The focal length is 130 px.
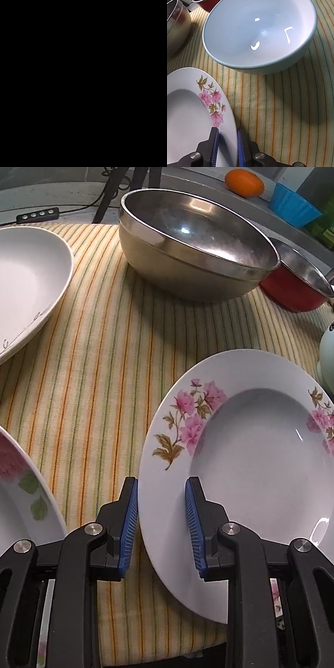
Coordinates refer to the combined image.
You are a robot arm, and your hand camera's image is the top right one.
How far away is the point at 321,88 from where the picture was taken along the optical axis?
0.119 metres

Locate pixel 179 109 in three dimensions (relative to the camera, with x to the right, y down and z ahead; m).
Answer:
(-0.104, 0.036, 0.165)

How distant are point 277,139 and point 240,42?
11.4 centimetres

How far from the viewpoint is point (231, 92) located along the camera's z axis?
153 millimetres

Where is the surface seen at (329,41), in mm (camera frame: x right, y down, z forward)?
(98, -52, 129)

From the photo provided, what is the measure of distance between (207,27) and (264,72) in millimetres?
78

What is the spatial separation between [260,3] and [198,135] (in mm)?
178

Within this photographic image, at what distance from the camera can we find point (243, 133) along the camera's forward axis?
4.02 inches

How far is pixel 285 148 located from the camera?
113mm

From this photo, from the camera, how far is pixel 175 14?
0.529 ft

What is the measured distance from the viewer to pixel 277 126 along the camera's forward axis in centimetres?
12.4

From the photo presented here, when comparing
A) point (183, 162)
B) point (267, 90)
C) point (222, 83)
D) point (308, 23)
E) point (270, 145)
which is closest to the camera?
point (183, 162)

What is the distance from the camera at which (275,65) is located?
0.280ft

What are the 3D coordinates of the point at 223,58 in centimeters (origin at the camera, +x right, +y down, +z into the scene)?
(-2.3, -2.2, 10.9)

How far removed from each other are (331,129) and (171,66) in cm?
27.9

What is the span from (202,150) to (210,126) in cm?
5.9

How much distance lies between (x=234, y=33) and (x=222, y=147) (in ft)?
0.402

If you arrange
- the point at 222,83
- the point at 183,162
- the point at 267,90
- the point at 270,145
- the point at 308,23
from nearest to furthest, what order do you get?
the point at 183,162
the point at 308,23
the point at 270,145
the point at 267,90
the point at 222,83

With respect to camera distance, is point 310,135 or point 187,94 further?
point 187,94

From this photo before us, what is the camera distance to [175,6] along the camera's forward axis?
0.160 m

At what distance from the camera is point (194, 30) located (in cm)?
23.2

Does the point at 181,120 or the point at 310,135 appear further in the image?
the point at 181,120

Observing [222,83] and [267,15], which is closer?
[267,15]
